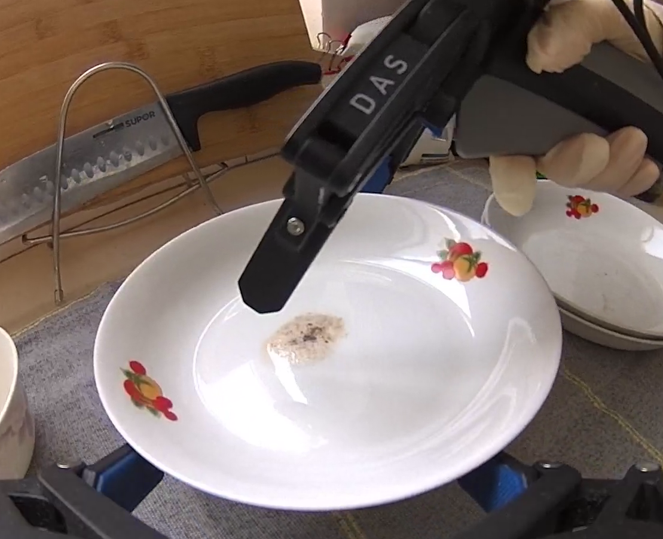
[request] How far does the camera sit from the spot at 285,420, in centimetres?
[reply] Around 14 cm.
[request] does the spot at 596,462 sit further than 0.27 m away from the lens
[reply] No.
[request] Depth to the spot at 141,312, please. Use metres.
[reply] Around 0.16 m.
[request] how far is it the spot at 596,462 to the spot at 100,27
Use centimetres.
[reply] Around 41 cm.
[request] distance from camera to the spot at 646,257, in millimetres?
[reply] Around 290 mm.
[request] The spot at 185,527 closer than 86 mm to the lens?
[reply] No.
